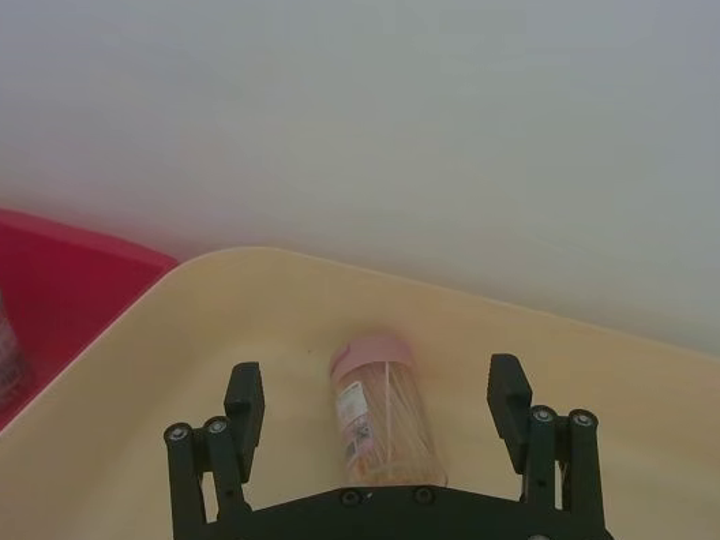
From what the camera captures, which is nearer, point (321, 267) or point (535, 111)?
point (535, 111)

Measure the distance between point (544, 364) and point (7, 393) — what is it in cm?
29.5

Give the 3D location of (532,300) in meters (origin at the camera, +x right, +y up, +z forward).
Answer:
(0.098, -0.017, 0.306)

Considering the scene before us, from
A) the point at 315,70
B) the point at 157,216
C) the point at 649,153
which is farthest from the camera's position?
the point at 157,216

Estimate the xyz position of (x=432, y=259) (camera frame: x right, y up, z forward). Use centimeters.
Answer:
(4.2, 0.6, 31.1)

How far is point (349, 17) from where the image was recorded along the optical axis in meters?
0.247

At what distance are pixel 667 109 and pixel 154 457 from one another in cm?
29.8

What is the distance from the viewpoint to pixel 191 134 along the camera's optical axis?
0.311 meters

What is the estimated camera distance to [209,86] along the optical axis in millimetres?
290

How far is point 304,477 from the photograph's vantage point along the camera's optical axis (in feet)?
0.926

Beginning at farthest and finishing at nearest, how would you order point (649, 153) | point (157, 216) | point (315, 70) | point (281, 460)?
point (157, 216) > point (281, 460) > point (315, 70) > point (649, 153)

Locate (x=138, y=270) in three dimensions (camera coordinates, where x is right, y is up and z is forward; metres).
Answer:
(-0.127, 0.000, 0.306)

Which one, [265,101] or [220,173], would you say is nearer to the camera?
[265,101]

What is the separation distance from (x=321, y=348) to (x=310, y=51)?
17.2 cm

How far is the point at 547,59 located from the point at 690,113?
6.5cm

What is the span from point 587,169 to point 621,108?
1.23 inches

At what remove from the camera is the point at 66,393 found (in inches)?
8.98

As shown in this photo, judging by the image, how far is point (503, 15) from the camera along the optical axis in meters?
0.228

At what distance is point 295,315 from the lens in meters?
0.325

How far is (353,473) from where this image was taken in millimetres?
250

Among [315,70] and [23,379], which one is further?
[23,379]

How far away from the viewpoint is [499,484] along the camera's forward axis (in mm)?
286

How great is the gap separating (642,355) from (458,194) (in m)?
0.122
